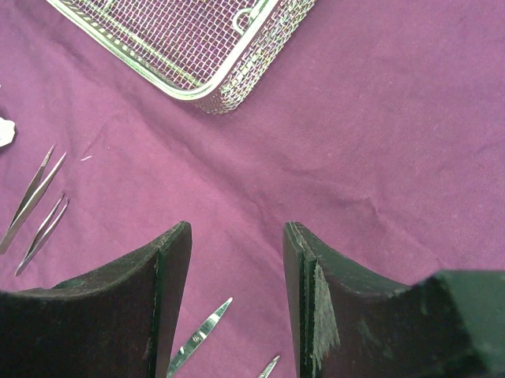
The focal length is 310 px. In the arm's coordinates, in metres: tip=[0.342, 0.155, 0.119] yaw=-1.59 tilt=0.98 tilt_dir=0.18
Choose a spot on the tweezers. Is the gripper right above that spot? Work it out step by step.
Tweezers: pixel (37, 188)
Spot straight below the gripper: (274, 222)
Gap right in the image: about -0.239 m
Gap up in the image: about 0.032 m
Image right, in the arm's axes = (cos(yaw), sin(yaw)) = (cos(-1.59), sin(-1.59)) = (-0.019, -1.000)
Image up, in the arm's axes = (-sin(yaw), cos(yaw)) = (1.000, -0.019)
Move = gap right * image right + gap up * image up = -0.239 * (-0.019, -1.000) + 0.032 * (1.000, -0.019) = (0.037, 0.238) m
Target = tip + move = (0.342, 0.155) + (0.037, 0.238) = (0.379, 0.393) m
Length of the move = sqrt(0.037^2 + 0.238^2) = 0.241 m
Lined up (within 0.02 m)? 0.241 >= 0.02, so no
